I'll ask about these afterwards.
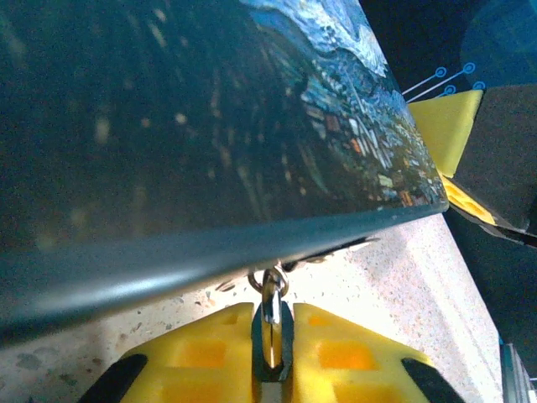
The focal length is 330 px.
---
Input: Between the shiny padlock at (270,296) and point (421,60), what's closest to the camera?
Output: Of the shiny padlock at (270,296) and point (421,60), the camera is closer to the shiny padlock at (270,296).
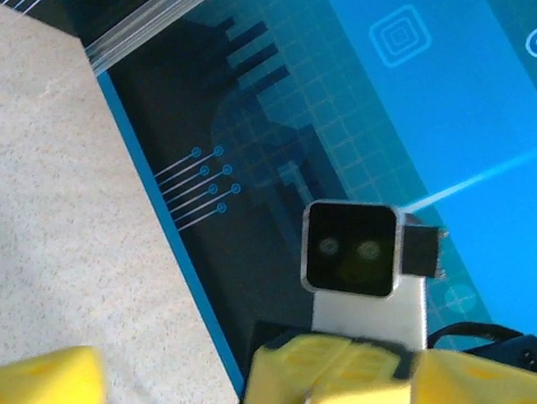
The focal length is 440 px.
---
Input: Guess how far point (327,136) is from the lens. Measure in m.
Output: The distance from the camera to point (327,136) comes out to 0.717 m.
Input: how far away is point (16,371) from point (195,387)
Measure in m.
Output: The Euclidean distance from point (195,387) to point (16,371) measures 0.596 m.
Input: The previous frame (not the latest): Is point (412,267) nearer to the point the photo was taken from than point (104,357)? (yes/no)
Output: No
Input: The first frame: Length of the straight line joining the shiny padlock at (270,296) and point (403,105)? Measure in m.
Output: The segment joining the shiny padlock at (270,296) and point (403,105) has a length of 0.088 m.
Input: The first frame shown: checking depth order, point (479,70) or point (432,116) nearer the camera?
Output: Of point (479,70) and point (432,116), the shallower in depth is point (432,116).
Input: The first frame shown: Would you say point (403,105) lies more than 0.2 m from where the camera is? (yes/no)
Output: No
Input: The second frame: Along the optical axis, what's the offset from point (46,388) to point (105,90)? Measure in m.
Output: The depth of point (105,90) exceeds that of point (46,388) by 0.742 m.
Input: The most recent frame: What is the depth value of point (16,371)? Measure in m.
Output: Point (16,371) has a depth from the camera of 0.075 m.
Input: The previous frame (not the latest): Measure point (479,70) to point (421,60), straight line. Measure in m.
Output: The distance separating point (479,70) and point (421,60) is roughly 0.098 m.
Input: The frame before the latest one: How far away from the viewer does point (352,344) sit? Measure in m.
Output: The camera is separated from point (352,344) by 0.068 m.
